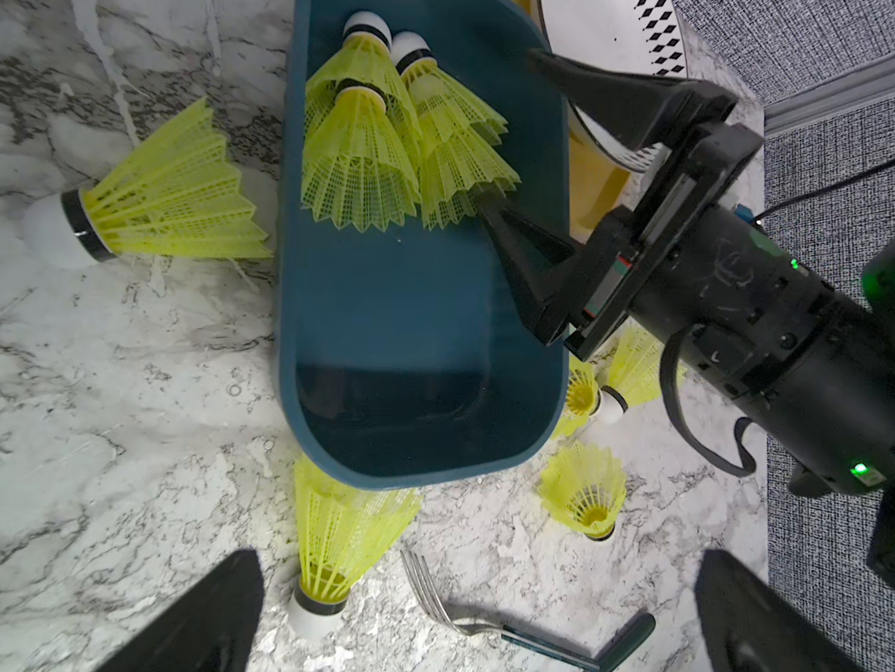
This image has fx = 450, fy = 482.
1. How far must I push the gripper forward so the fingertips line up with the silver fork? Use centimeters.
about 11.2cm
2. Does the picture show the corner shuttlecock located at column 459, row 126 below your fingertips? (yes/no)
no
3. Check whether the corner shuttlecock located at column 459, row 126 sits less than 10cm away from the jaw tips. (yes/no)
no
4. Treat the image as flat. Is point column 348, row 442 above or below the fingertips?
above
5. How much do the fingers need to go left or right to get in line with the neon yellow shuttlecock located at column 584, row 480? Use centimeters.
8.5cm right
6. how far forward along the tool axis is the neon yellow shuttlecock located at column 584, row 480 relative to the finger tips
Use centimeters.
about 18.2cm
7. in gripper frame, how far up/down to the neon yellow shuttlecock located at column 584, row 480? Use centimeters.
16.2cm down
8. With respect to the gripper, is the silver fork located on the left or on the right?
left
